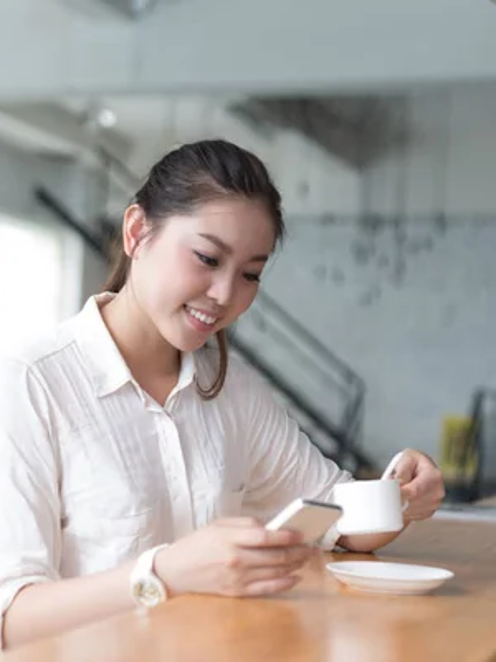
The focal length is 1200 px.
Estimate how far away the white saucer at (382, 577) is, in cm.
163.5
